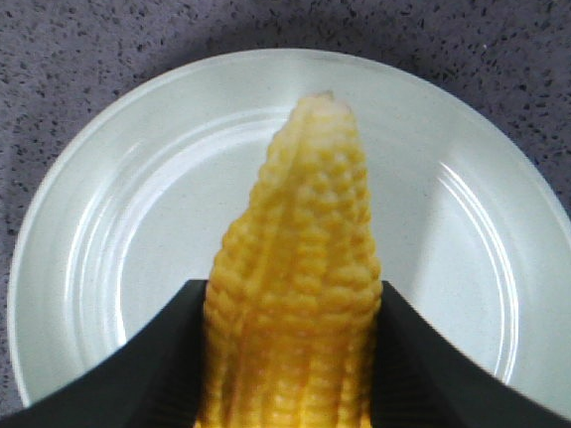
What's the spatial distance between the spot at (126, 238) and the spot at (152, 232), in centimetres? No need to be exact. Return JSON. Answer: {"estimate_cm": 1}
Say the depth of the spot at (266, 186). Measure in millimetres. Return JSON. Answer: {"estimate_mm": 98}
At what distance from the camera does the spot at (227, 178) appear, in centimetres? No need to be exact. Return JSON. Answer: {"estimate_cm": 17}
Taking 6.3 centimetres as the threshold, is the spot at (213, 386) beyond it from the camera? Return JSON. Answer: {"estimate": true}
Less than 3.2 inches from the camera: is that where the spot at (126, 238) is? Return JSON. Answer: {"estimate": false}
